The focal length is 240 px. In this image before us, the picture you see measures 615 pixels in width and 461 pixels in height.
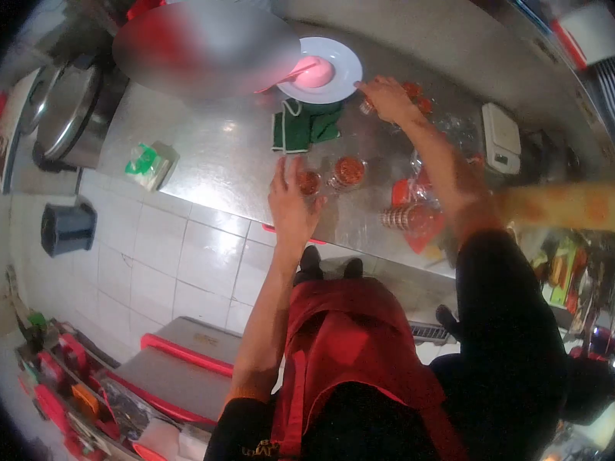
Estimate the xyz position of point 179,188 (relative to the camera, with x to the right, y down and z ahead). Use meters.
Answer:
(-0.317, -0.102, 0.519)

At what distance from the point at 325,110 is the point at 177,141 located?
387 mm

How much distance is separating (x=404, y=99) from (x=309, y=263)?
3.627ft

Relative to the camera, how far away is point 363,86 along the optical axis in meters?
0.459

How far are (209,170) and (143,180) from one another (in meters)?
0.184

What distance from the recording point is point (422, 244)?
1.790ft

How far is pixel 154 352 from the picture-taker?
850 millimetres

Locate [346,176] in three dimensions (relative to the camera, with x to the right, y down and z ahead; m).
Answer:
(0.067, -0.094, 0.405)

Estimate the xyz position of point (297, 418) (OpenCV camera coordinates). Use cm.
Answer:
(-1.6, 22.6, 21.8)

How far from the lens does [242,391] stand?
0.906ft

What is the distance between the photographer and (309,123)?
50.5 cm

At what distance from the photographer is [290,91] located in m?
0.505

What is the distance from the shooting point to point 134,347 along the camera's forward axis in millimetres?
1304

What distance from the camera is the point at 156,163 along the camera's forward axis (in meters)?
0.467

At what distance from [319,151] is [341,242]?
0.722 feet

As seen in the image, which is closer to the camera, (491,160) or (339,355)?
(339,355)

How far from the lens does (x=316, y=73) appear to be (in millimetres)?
492

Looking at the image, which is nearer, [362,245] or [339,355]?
[339,355]

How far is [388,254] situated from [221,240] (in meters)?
1.131

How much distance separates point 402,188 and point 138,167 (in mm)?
644
